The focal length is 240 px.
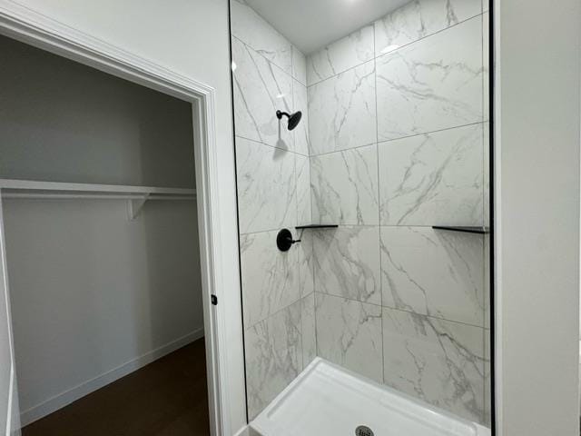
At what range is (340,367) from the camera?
178cm

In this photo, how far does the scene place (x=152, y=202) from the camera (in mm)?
2092

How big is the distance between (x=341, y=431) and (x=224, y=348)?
0.85 m

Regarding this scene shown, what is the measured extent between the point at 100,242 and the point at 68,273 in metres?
0.27

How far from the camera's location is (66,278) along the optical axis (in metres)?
1.65

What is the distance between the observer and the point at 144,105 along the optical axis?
207cm

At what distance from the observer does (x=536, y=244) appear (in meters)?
0.29

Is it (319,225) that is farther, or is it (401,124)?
(319,225)

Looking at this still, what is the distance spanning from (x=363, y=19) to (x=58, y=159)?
2.22m

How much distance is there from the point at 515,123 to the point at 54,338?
8.15 feet

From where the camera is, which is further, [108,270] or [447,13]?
[108,270]

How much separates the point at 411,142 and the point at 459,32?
0.57 meters

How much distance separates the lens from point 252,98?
140cm

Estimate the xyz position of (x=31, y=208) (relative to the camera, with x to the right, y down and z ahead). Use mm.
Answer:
(-1672, -61, 1520)

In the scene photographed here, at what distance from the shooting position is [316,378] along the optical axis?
5.74 feet

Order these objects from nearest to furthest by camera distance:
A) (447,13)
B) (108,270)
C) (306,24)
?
(447,13) < (306,24) < (108,270)

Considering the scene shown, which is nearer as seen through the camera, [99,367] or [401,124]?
[401,124]

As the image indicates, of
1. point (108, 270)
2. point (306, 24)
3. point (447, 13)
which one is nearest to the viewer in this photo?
point (447, 13)

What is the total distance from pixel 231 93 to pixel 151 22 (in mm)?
425

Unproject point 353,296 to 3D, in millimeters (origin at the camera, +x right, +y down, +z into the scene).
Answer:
(450, 561, 1682)

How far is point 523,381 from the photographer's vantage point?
0.31 metres

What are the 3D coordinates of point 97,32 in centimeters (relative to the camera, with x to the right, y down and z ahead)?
(-67, -64, 81)

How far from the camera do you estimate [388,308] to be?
154cm
